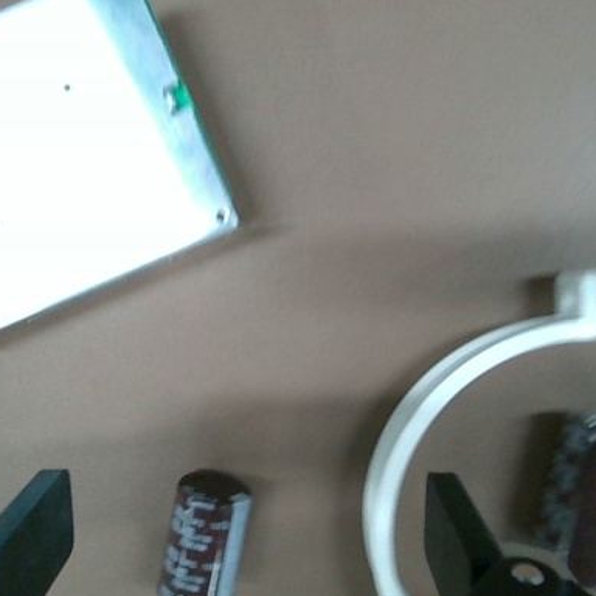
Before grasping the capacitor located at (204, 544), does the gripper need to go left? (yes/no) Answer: Yes.
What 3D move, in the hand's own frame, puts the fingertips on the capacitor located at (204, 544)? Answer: 0.8 inches left / 1.8 inches down / 2.4 inches forward.
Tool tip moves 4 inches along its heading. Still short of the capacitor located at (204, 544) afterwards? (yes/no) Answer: No.
